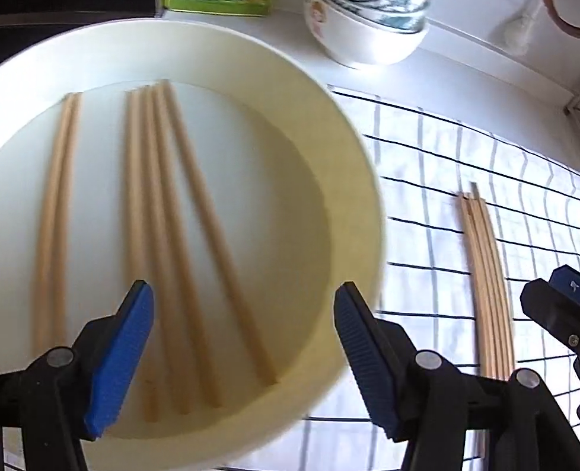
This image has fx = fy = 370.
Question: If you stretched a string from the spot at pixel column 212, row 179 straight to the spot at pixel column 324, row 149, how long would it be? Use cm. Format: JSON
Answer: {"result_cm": 7.9}

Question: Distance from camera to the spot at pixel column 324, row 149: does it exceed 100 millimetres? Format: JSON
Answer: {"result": true}

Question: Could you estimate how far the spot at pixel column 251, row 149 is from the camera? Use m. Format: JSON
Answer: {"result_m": 0.258}

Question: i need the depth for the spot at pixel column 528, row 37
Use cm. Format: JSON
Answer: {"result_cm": 37.8}

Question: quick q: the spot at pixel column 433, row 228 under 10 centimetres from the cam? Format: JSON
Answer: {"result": false}

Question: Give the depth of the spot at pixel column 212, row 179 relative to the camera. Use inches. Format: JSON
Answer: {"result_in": 9.5}

